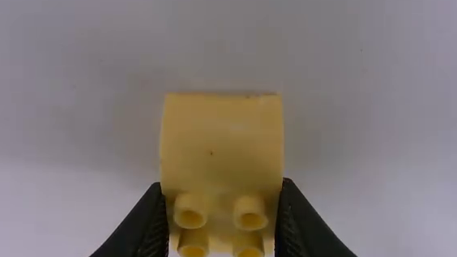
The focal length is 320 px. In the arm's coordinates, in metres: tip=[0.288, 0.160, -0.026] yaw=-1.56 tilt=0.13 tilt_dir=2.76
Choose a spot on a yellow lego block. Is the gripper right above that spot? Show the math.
Yellow lego block: at (221, 143)
Where the gripper would land: (222, 169)
Gap right in the image: about 0.000 m
Gap up in the image: about 0.021 m
Image right, in the arm's axes = (cos(yaw), sin(yaw)) = (cos(-1.56), sin(-1.56)) = (0.011, -1.000)
Image up, in the arm's axes = (-sin(yaw), cos(yaw)) = (1.000, 0.011)
Move = gap right * image right + gap up * image up = 0.000 * (0.011, -1.000) + 0.021 * (1.000, 0.011) = (0.021, 0.000) m
Target = tip + move = (0.288, 0.160) + (0.021, 0.000) = (0.309, 0.160) m
Length of the move = sqrt(0.021^2 + 0.000^2) = 0.021 m
Lined up (within 0.02 m)? 0.021 >= 0.02, so no
